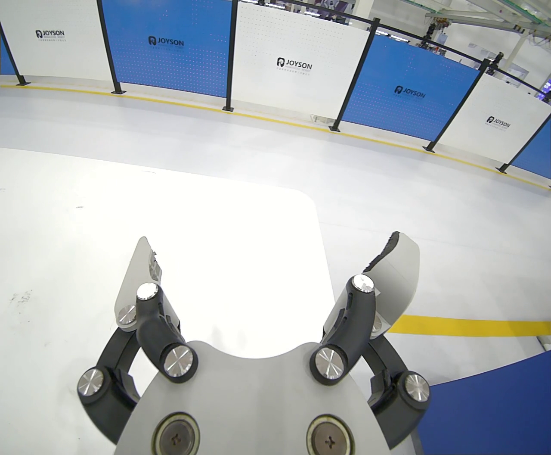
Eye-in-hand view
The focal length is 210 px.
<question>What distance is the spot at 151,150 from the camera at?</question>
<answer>I'd say 5.5 feet.</answer>
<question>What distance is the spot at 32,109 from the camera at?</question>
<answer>I'd say 6.2 feet.</answer>
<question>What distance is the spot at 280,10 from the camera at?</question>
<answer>I'd say 5.8 feet.</answer>
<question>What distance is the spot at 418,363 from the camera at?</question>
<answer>I'd say 3.1 feet.</answer>
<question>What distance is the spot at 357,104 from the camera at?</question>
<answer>I'd say 7.5 feet.</answer>
